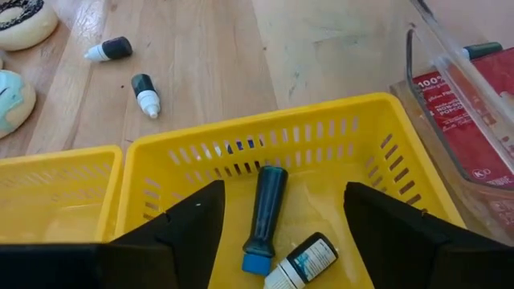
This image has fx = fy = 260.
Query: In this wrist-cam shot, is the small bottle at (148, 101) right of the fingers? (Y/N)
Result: N
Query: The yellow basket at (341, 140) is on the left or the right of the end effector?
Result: right
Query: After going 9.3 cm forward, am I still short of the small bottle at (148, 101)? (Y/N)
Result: Y
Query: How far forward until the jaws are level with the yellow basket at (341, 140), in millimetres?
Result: 57 mm
